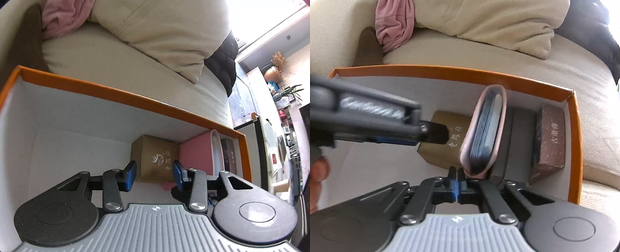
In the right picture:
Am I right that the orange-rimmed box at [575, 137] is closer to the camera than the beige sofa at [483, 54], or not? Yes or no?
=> Yes
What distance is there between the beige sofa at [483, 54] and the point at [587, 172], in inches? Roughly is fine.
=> ~11 in
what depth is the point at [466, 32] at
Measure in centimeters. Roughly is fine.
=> ~32 cm
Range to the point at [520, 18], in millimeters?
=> ~268 mm
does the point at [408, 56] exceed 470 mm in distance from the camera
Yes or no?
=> No
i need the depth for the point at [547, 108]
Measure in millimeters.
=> ~140 mm
